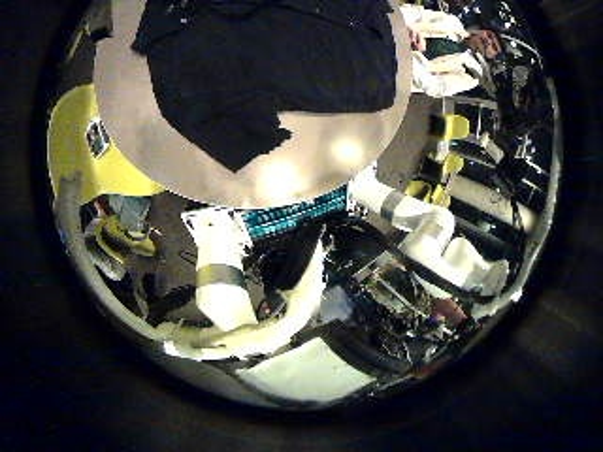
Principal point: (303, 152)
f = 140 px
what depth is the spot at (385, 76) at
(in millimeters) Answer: Depth: 319 millimeters.
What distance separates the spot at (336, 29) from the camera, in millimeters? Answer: It's roughly 221 millimeters from the lens.
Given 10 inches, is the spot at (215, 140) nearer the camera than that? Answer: yes
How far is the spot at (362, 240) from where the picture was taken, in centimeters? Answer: Depth: 37.6 centimeters.
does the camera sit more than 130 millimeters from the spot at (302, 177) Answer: yes
